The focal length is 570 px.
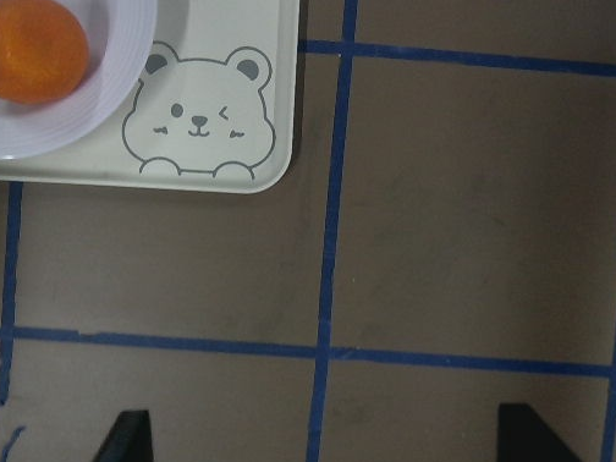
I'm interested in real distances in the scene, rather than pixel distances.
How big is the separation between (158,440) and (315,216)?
214 millimetres

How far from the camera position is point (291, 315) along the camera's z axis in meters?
0.445

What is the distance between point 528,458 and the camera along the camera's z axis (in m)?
0.132

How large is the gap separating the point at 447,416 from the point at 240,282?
0.644 feet

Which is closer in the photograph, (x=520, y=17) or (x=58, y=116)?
(x=58, y=116)

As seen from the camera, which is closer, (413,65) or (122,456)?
(122,456)

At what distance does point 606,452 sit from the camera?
47.4 cm

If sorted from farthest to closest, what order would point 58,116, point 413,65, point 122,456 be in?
1. point 413,65
2. point 58,116
3. point 122,456

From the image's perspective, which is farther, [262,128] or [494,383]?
[494,383]

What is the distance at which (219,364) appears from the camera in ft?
1.456

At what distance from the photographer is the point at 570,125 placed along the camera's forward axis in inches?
17.63

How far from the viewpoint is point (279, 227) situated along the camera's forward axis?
43.9cm

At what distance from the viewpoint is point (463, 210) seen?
17.63 inches

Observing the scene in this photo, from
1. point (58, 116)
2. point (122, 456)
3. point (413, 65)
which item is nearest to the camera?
point (122, 456)

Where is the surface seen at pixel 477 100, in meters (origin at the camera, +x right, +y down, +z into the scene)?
(0.130, -0.100, 0.441)

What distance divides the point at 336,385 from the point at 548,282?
18.5 cm

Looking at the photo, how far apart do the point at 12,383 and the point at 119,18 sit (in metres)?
0.288

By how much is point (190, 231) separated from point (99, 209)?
0.071 meters

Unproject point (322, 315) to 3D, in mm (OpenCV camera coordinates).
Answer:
(11, 66, 447)

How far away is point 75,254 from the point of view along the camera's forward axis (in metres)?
0.426

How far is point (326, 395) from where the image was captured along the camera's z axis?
453 mm

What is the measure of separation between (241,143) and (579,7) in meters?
0.279

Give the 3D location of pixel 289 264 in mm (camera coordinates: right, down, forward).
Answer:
(-15, 26, 442)
